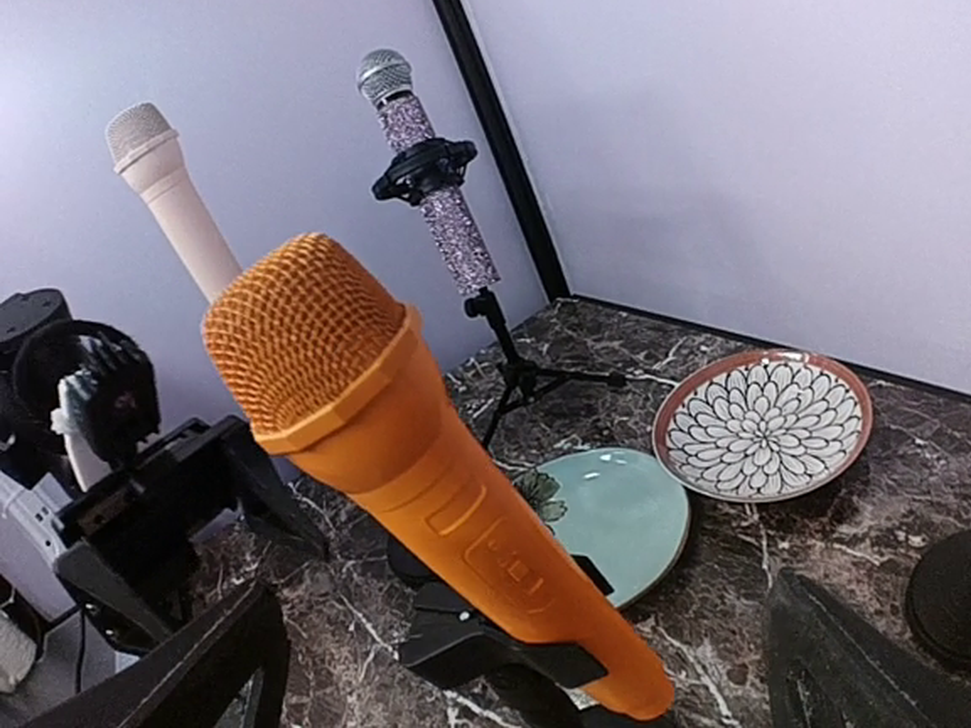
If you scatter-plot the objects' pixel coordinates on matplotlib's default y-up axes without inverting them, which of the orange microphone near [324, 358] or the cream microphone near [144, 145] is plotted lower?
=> The cream microphone.
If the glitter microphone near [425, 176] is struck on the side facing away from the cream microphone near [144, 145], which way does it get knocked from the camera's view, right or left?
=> Left.
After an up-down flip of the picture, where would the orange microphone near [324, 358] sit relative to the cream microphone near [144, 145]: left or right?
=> Right.
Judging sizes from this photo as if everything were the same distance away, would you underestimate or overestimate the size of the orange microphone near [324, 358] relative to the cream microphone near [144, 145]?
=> Overestimate.
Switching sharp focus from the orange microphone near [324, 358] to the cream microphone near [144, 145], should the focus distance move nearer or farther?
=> Farther.
